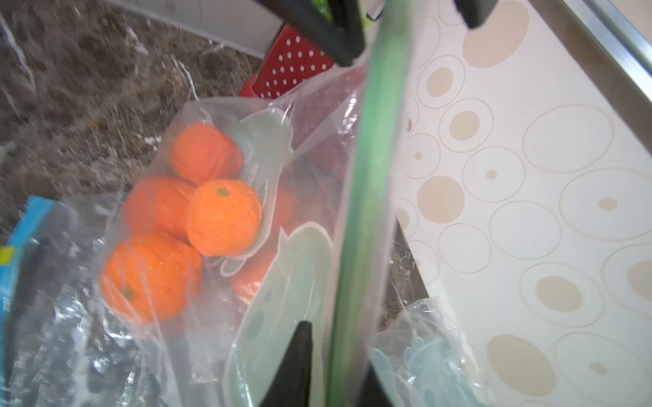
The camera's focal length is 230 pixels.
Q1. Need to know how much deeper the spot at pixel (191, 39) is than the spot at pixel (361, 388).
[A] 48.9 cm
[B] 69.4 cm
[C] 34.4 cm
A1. C

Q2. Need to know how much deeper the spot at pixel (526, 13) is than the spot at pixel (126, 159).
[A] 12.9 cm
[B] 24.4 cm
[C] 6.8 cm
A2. A

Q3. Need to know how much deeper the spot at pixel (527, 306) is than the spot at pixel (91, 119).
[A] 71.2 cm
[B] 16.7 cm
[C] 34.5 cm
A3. B

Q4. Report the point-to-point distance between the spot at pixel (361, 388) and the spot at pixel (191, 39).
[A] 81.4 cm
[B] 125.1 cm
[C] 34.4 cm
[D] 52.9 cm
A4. D

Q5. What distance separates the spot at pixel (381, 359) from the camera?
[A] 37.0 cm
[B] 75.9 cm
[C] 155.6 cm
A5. A

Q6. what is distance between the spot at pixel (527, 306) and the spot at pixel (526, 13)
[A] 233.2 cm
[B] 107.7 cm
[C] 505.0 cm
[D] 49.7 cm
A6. D

